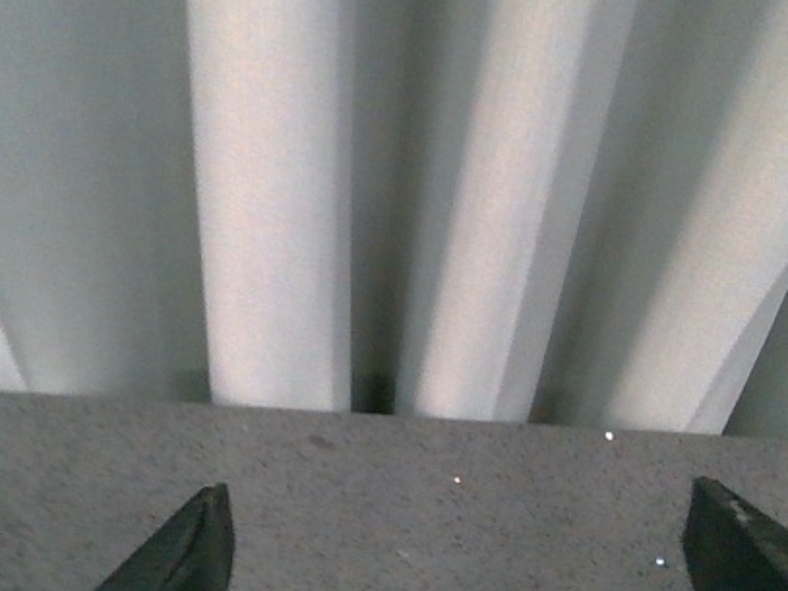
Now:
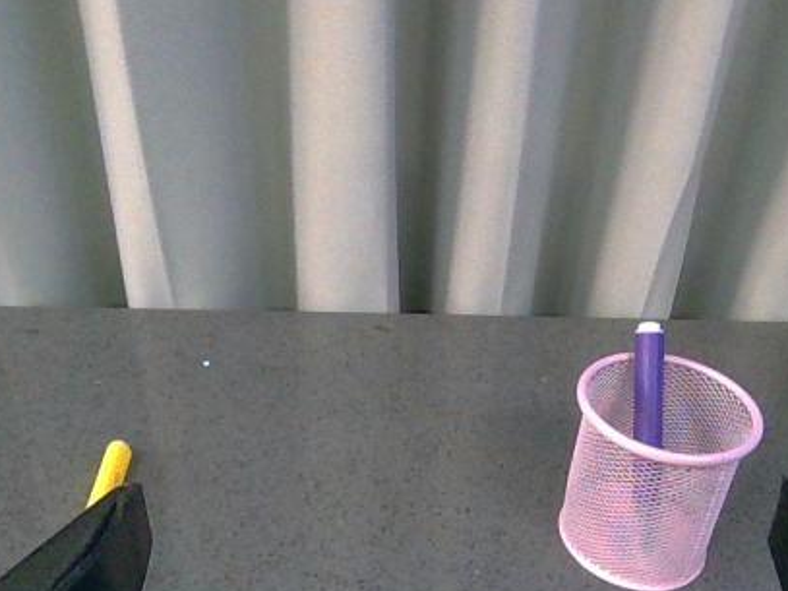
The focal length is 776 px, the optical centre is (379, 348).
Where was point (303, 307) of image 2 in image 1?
[215, 394]
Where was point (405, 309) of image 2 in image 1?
[358, 403]
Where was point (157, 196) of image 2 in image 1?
out of view
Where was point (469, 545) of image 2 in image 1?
out of view
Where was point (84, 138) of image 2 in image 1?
out of view
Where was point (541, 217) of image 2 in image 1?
[558, 297]
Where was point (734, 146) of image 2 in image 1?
out of view
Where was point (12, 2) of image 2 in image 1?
out of view
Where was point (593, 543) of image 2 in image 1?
out of view
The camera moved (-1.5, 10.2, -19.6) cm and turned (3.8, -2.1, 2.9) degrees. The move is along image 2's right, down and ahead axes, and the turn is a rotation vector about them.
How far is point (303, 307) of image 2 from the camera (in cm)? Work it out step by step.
In image 1: (215, 394)
Lens distortion: small
Without the rotation = (215, 394) rotated by (-3.8, 2.1, -2.9) degrees = (247, 453)
Disparity in y = 453 - 307 = 146 px
Pixels from centre = 453 - 348 = 105 px
Depth = (focal length · move down - pixels from centre · move ahead) / disparity = (776 · 10.2 - 105 · (-19.6)) / 146 = (7915.2 - (-2058)) / 146 = 9973.2 / 146 = 68.3 cm
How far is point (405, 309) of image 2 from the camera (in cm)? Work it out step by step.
In image 1: (358, 403)
Lens distortion: small
Without the rotation = (358, 403) rotated by (-3.8, 2.1, -2.9) degrees = (391, 455)
Disparity in y = 455 - 309 = 146 px
Pixels from centre = 455 - 348 = 107 px
Depth = (focal length · move down - pixels from centre · move ahead) / disparity = (776 · 10.2 - 107 · (-19.6)) / 146 = (7915.2 - (-2097.2)) / 146 = 10012.4 / 146 = 68.6 cm
